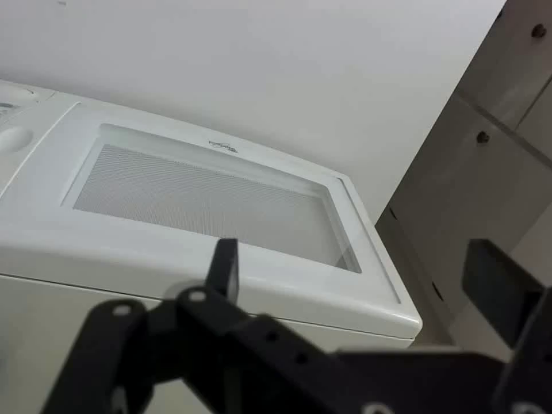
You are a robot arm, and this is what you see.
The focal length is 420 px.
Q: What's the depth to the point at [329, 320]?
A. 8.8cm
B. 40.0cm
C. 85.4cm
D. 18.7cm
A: B
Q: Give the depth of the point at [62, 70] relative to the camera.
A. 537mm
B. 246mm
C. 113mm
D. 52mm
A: A
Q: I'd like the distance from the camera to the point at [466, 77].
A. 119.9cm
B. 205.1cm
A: A
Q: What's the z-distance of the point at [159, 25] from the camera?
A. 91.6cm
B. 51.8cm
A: B
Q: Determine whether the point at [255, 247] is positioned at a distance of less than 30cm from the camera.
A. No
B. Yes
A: A
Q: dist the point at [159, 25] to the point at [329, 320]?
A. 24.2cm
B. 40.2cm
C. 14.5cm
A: B
